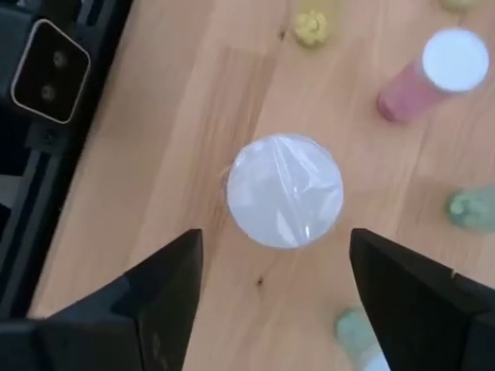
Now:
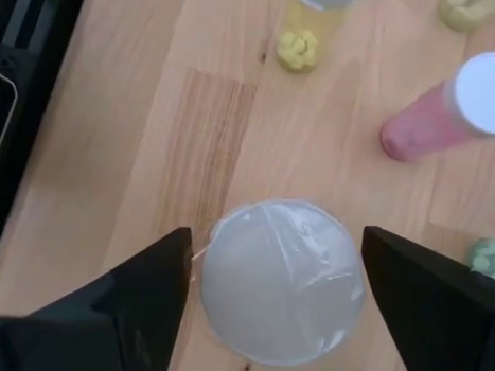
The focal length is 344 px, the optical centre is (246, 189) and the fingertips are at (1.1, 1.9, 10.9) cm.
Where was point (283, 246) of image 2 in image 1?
[286, 162]
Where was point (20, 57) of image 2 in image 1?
[90, 33]
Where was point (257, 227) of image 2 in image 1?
[268, 152]
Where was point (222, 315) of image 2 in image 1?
[242, 211]
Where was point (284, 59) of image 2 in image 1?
[299, 36]
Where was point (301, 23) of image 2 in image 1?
[312, 7]
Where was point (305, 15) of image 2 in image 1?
[314, 0]
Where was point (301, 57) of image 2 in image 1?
[313, 35]
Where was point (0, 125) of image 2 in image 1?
[78, 86]
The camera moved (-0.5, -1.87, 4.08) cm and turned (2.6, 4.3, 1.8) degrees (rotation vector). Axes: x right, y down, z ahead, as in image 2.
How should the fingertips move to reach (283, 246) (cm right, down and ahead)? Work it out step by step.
In image 1: (286, 162)
Lens distortion: small
With the camera's turn undone = (286, 162) rotated by (-2.6, -4.3, -1.8) degrees = (259, 177)
Disparity in y = 177 - 246 = -69 px
Pixels from centre = 177 - 189 = -12 px
Depth = (focal length * move down - pixels from centre * move ahead) / disparity = (344 * (-1.87) - (-12) * 4.08) / (-69) = (-643.28 - (-48.96)) / (-69) = -594.32 / (-69) = 8.6 cm
Right of the camera = (x - centre x) * depth / focal length = (283 - 246) * 8.6 / 344 = 0.9 cm
Down from the camera = (y - centre y) * depth / focal length = (246 - 189) * 8.6 / 344 = 1.4 cm
Offset = (right, down, depth) - fingertips = (0.9, 1.4, 8.6) - (1.1, 1.9, 10.9) = (-0.2, -0.5, -2.3) cm
Between the fingers? maybe
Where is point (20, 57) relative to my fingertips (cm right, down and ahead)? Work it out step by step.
In image 1: (90, 33)
Lens distortion: small
With the camera's turn undone = (90, 33) rotated by (-2.6, -4.3, -1.8) degrees = (56, 51)
Disparity in x = 56 - 20 = 36 px
Pixels from centre = 56 - 246 = -190 px
Depth = (focal length * move right - pixels from centre * move ahead) / disparity = (344 * (-0.5) - (-190) * 4.08) / 36 = (-172 - (-775.2)) / 36 = 603.2 / 36 = 16.8 cm
Right of the camera ≈ -11.2 cm
Down from the camera ≈ -6.5 cm
Offset = (right, down, depth) - fingertips = (-11.2, -6.5, 16.8) - (1.1, 1.9, 10.9) = (-12.3, -8.4, 5.9) cm
Between the fingers? no
